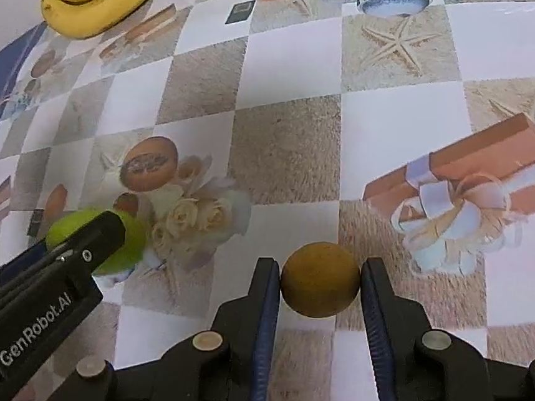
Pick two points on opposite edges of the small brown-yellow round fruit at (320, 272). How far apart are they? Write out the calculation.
True span ≈ 2.5 cm
Edges: (320, 242), (320, 318)
Apparent span = 318 - 242 = 76 px
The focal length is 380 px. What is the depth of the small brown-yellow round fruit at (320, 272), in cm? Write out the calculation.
Depth = focal length * true span / apparent span = 380 * 2.5 / 76 = 12.5 cm
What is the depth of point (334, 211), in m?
0.183
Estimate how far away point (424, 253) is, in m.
0.161
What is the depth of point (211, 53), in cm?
26.0
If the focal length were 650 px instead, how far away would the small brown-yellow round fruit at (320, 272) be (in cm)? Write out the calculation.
Depth = focal length * true span / apparent span = 650 * 2.5 / 76 = 21.4 cm
